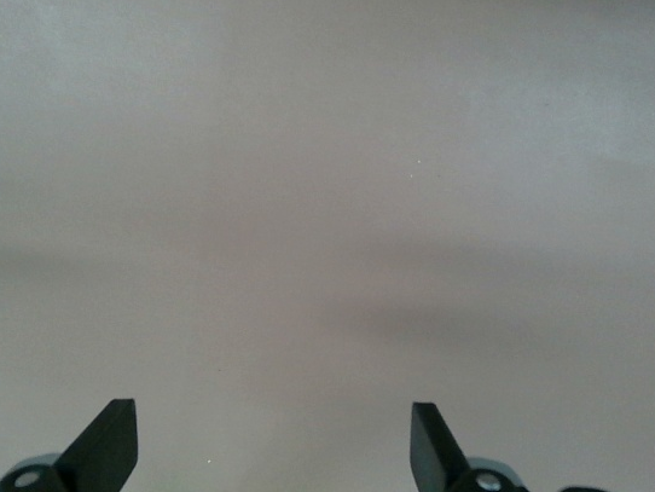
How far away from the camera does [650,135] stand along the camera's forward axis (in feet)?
1.892

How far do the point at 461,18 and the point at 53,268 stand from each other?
1.849ft

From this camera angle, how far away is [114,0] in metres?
0.491

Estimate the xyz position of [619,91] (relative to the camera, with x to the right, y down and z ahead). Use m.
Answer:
(0.344, -0.183, 0.560)

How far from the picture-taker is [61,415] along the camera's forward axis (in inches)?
23.98

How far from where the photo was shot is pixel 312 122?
0.541 meters

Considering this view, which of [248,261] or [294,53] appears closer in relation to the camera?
[294,53]

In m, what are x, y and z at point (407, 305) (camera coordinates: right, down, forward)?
(0.103, 0.076, 0.606)

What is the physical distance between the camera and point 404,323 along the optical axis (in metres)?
0.612

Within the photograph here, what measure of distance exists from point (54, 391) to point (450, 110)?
61.4cm

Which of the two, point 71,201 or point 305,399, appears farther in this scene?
point 305,399

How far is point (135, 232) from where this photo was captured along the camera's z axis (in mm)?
556

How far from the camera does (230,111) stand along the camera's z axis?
1.739 feet

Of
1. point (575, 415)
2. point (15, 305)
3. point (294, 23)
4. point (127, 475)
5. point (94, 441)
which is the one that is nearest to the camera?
point (94, 441)

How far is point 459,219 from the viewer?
583 mm

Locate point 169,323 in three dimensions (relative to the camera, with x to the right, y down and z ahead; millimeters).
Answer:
(-201, 99, 588)

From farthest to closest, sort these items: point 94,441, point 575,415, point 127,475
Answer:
1. point 575,415
2. point 127,475
3. point 94,441

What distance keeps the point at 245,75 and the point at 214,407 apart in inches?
16.81

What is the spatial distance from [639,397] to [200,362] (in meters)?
0.611

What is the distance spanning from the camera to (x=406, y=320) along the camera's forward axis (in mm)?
612

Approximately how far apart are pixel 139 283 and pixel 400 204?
0.337 meters

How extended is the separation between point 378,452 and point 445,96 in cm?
48.2

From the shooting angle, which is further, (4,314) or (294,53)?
(4,314)
